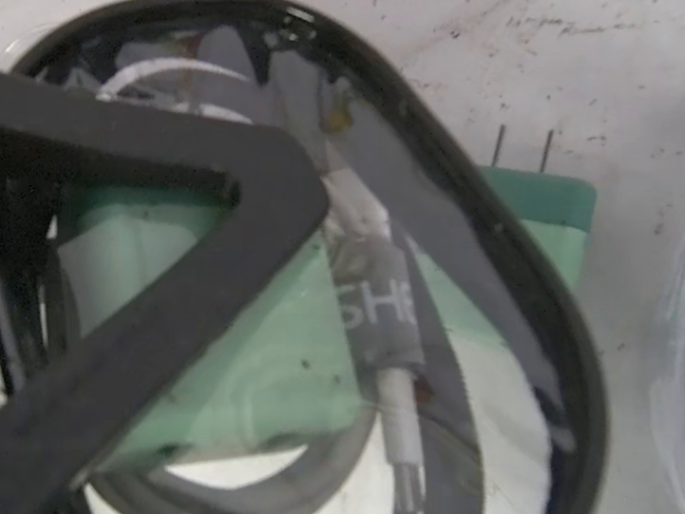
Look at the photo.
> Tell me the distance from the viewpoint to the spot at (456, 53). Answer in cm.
24.5 cm.
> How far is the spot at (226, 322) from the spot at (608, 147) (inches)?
approx 7.0 in
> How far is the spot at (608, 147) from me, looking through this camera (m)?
Approximately 0.227 m.
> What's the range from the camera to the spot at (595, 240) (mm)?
Somewhere near 222 mm.
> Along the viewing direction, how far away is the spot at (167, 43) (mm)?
It's roughly 112 mm from the lens.
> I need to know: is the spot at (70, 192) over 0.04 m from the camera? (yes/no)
yes
